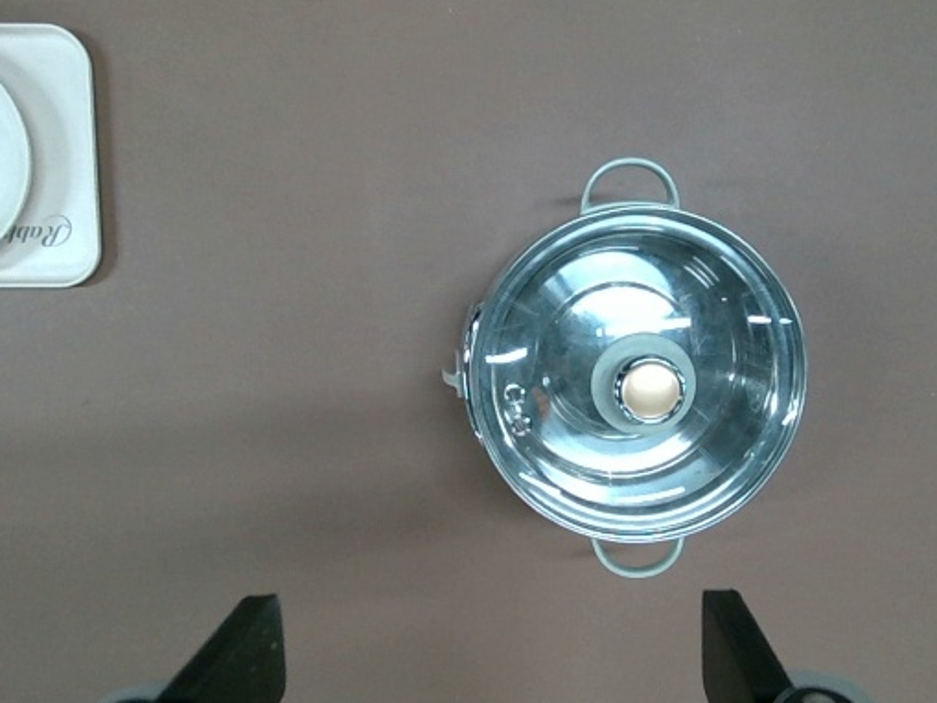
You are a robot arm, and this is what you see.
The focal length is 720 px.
Prompt: What planar nudge makes the fingers point straight at the steel pot located at 628,374, in metres?
Response: right 0.071, up 0.006

Prompt: Going 0.6m along the direction the fingers point: short of the steel pot located at 628,374 still?
Response: nope

